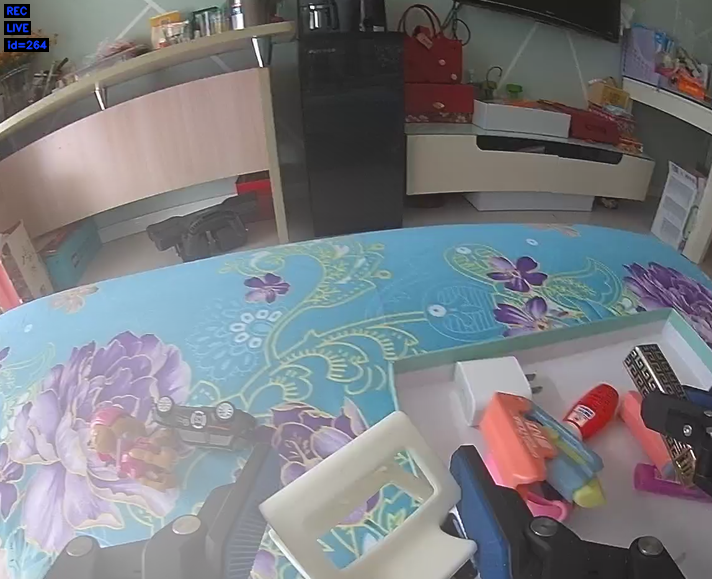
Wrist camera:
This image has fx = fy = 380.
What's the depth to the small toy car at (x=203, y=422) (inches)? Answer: 8.3 in.
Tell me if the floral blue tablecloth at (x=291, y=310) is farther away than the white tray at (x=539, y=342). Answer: Yes.
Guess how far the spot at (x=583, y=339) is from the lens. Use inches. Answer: 10.6 in.
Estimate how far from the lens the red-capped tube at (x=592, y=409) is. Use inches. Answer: 8.1 in.
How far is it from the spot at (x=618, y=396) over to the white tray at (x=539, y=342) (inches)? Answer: 2.9 in.
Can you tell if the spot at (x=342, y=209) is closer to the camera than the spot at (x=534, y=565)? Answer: No.
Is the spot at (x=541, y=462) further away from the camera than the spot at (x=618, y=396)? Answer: No.
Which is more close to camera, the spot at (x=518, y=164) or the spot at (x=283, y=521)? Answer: The spot at (x=283, y=521).
